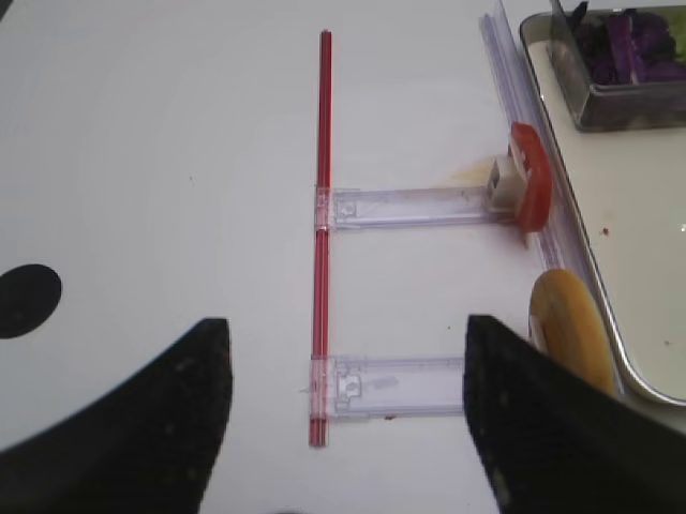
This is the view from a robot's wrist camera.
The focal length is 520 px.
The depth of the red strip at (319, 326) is thirty-six centimetres.
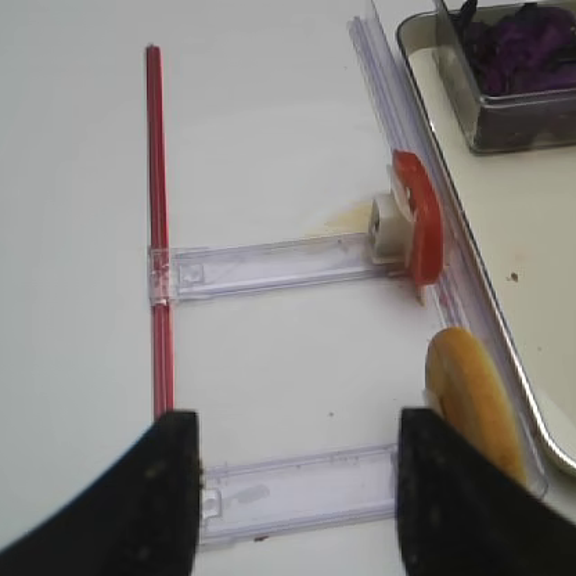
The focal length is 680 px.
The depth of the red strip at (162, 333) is thirty-nine centimetres.
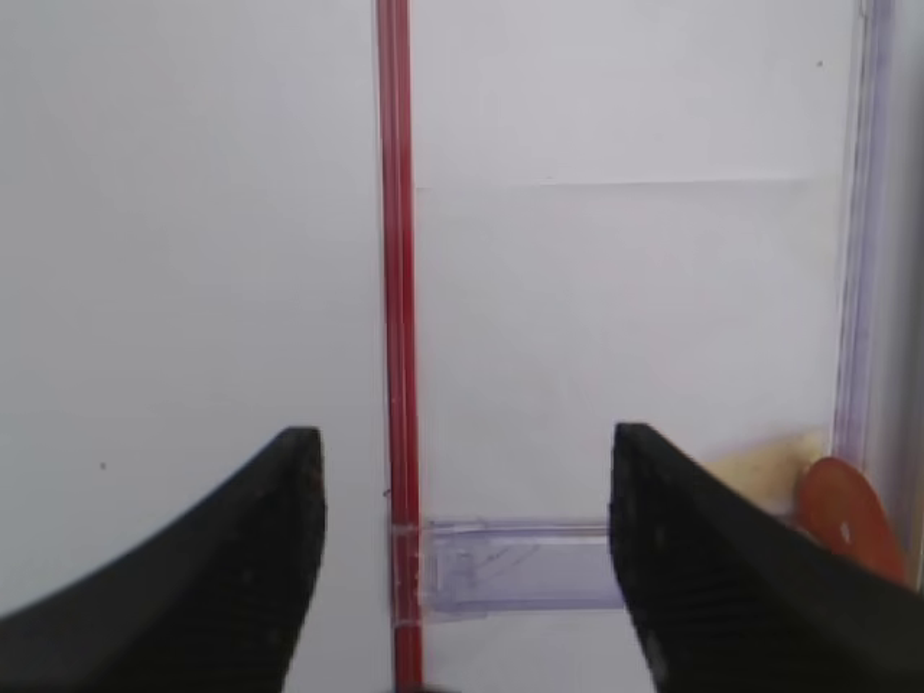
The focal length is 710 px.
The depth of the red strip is twenty-five centimetres.
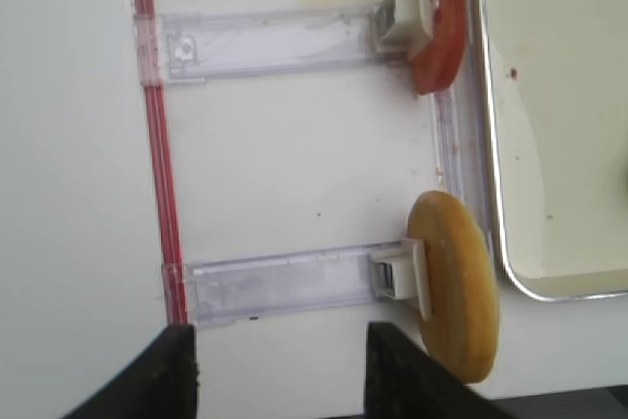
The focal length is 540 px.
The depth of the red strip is thirty-one centimetres.
